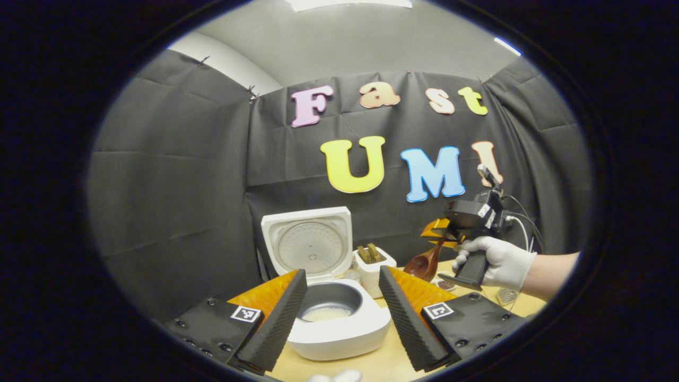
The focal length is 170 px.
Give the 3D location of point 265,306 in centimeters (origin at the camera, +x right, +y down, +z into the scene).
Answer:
(-4.6, 8.1, 7.6)

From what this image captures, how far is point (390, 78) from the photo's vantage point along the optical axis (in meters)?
0.877

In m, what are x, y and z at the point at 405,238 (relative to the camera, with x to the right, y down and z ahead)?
(0.367, 0.285, 0.856)

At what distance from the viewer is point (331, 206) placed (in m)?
0.916

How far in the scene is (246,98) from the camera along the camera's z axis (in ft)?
3.134

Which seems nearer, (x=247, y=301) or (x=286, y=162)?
(x=247, y=301)

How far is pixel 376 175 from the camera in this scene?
0.879 m

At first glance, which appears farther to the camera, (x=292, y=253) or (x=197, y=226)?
(x=197, y=226)

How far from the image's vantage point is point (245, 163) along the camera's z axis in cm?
97.6

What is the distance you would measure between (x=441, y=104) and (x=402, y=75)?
0.368m

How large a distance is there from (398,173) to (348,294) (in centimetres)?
70.0

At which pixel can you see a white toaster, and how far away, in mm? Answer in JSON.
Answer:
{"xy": [374, 268], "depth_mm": 526}

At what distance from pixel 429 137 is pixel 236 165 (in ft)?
3.851

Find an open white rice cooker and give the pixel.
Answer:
(339, 329)

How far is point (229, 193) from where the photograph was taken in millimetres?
832

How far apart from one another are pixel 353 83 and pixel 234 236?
1346 mm

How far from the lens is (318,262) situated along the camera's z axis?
19.82 inches

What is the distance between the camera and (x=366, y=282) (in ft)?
1.792

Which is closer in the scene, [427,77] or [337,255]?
[337,255]
